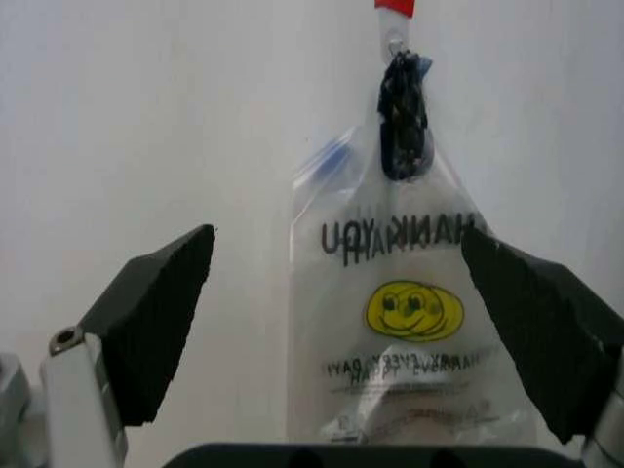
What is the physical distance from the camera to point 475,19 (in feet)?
1.495

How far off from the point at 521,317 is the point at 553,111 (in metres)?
0.564

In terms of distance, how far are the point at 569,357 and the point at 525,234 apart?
21.62 inches

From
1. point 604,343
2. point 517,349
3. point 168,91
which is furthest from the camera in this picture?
point 168,91

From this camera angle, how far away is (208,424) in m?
0.443

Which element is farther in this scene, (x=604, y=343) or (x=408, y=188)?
(x=408, y=188)

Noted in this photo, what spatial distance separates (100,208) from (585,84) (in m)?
0.738

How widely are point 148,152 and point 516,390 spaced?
21.74 inches

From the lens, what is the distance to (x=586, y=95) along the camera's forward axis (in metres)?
0.522

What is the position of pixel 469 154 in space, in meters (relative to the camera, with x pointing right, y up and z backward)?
(0.247, 0.094, -0.485)

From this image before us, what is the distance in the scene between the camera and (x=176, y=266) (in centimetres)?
10.1

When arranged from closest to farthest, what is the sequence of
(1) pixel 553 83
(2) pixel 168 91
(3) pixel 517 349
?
(3) pixel 517 349 < (2) pixel 168 91 < (1) pixel 553 83

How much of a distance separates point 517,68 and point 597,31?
0.157 m

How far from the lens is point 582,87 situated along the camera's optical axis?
0.518 metres

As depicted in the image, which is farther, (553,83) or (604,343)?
(553,83)

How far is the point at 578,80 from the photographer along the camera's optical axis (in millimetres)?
514

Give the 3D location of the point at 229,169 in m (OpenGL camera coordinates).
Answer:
(-0.101, 0.064, -0.403)

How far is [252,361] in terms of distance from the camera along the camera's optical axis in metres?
0.445

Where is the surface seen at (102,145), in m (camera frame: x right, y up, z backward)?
(-0.240, 0.079, -0.365)

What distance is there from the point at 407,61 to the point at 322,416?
37.3cm

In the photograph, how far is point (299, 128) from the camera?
0.417m

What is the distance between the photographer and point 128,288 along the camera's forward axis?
0.289ft
